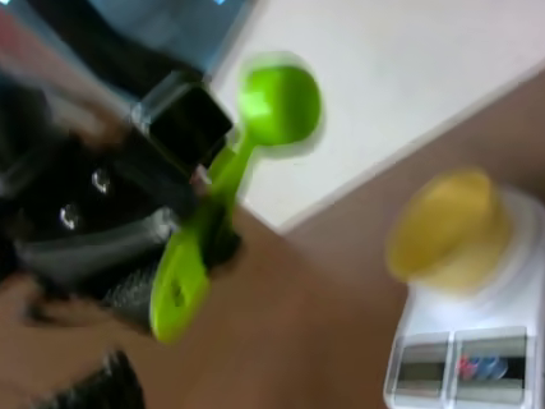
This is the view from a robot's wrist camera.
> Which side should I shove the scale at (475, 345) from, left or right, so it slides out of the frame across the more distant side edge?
Right
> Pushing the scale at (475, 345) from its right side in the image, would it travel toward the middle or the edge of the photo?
The middle
